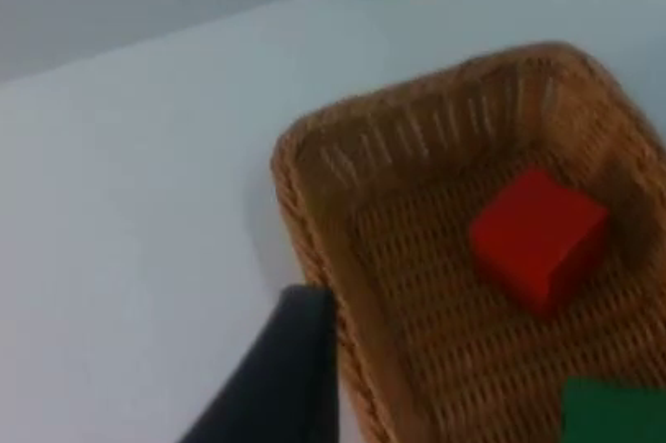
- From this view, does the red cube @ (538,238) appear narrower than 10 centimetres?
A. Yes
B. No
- A
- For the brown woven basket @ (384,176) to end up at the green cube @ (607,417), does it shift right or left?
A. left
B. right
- B
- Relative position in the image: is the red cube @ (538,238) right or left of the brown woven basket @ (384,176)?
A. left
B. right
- B
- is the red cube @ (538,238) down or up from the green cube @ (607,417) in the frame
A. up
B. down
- A
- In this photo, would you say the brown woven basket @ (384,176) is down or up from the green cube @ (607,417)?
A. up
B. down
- A
